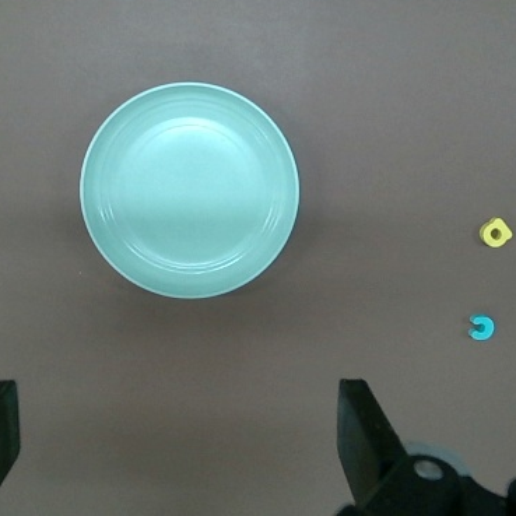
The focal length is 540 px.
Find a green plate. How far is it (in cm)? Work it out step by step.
Location: (189, 183)
Edges: (112, 113), (266, 268)
Apparent size = sqrt((266 - 112)^2 + (268 - 113)^2) = 218 px
True size: about 19.8 cm
Distance = focal length * true size / apparent size = 540 * 19.8 / 218 = 49.0 cm
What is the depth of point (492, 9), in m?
0.497
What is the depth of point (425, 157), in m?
0.513
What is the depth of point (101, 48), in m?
0.499
